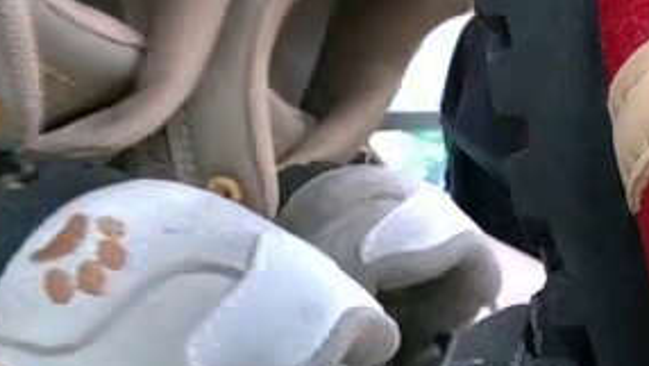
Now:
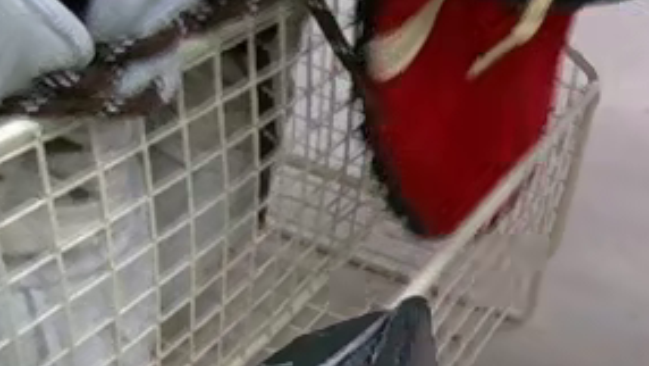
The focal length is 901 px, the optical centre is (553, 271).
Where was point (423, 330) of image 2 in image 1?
on the gripper
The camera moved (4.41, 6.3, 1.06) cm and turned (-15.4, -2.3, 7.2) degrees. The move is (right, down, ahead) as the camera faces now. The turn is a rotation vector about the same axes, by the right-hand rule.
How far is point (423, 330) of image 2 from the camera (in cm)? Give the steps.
In image 1: it moves with the camera, so can't triangulate
Depth by eye ≈ 9.1 cm
